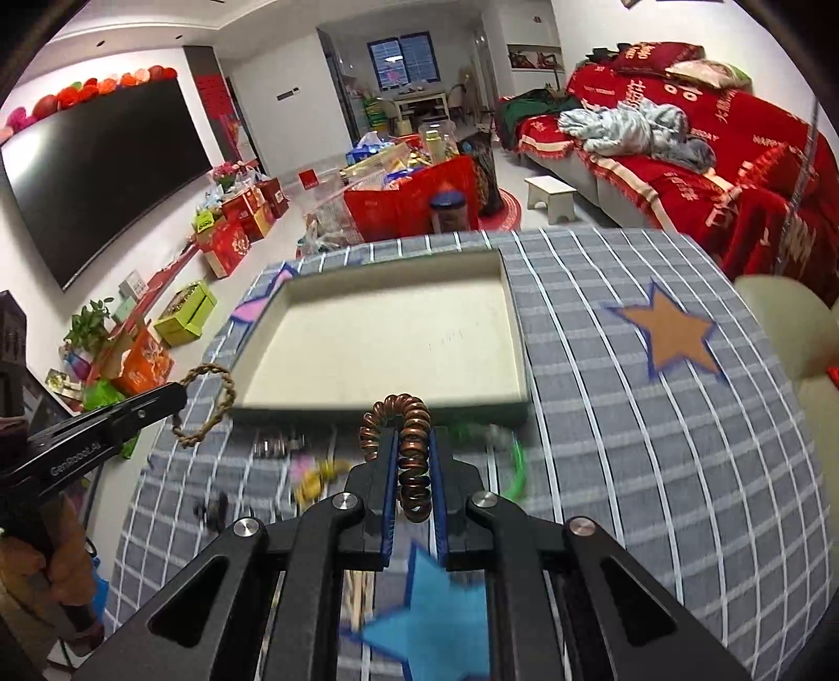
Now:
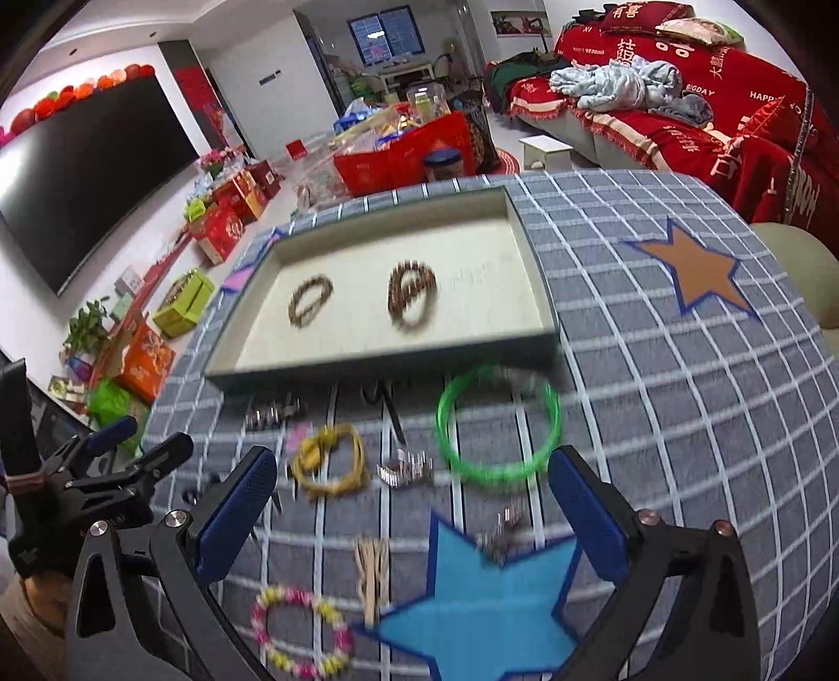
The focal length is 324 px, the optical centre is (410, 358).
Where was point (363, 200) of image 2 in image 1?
[369, 246]
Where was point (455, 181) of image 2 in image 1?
[456, 234]
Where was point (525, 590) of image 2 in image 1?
[484, 608]
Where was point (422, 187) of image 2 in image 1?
[426, 238]
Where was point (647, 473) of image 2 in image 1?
[597, 520]
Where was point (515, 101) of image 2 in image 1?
[524, 138]
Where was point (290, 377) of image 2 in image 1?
[297, 417]
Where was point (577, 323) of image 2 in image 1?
[550, 386]
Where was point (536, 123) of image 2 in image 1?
[542, 162]
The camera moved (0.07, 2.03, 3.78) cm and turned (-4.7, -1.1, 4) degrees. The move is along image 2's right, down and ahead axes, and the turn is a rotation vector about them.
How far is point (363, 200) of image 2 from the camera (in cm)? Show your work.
Match in image 1: (369, 246)
Lens distortion: too large to triangulate
Depth: about 43.1 cm
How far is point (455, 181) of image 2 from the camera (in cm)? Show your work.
Match in image 1: (456, 234)
Lens distortion: too large to triangulate
Depth: about 39.6 cm
